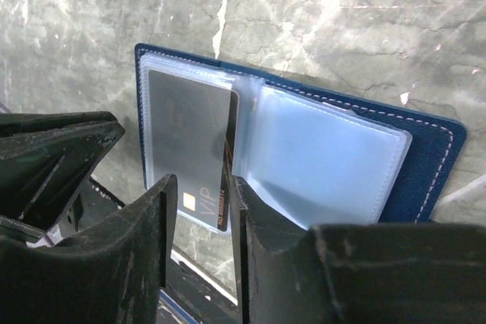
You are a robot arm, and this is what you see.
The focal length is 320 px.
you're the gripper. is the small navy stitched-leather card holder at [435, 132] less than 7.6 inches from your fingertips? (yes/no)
yes

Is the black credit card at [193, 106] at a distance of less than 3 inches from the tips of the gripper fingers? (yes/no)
yes

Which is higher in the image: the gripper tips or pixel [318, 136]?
pixel [318, 136]

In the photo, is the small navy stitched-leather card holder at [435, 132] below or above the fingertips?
above

